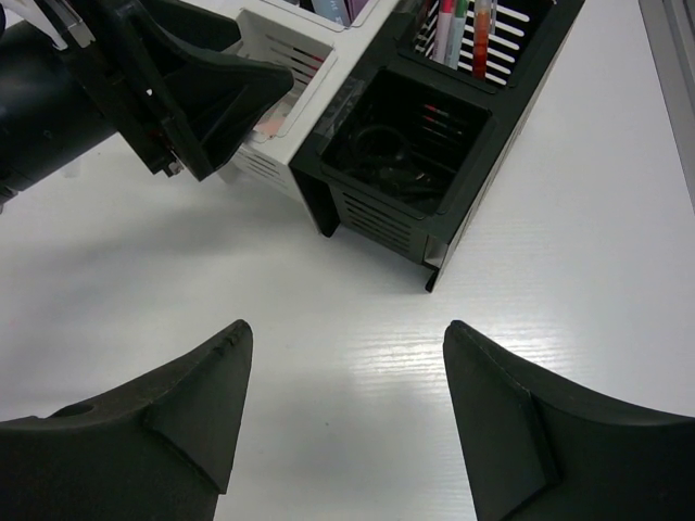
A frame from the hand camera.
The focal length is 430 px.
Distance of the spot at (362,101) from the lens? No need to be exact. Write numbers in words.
twenty-six centimetres
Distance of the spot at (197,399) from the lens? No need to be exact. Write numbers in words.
nine centimetres
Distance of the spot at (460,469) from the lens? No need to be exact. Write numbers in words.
thirty-two centimetres
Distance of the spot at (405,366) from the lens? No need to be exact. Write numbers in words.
thirty-four centimetres
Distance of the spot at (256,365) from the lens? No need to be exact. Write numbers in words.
thirty-five centimetres
